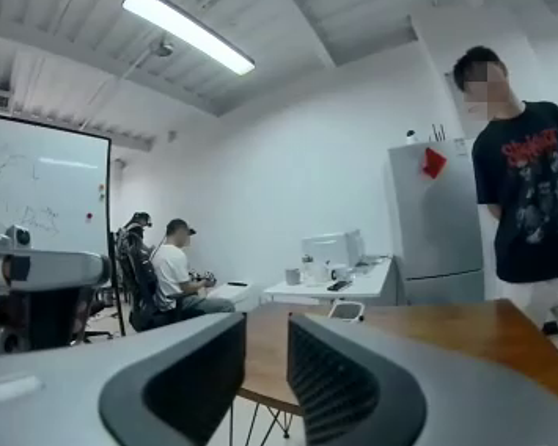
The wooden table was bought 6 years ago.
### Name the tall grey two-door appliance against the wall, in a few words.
A refrigerator.

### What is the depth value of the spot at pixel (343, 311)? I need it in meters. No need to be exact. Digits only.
0.7

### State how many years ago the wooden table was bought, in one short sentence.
The wooden table was bought 6 years ago.

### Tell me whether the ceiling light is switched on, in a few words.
Yes, it's on.

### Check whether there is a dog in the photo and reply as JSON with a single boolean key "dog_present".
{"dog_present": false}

